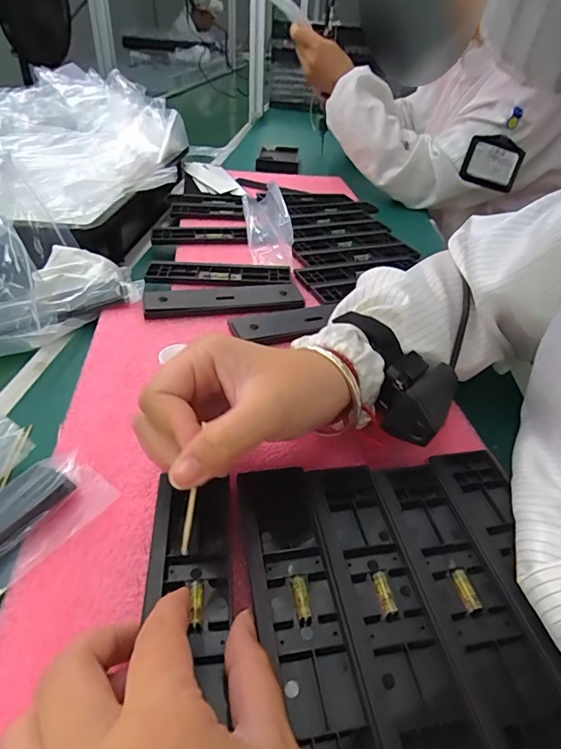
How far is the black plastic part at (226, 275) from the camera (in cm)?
49.8
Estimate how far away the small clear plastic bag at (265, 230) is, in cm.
60.3
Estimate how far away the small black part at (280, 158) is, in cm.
96.7
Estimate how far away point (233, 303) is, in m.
0.45
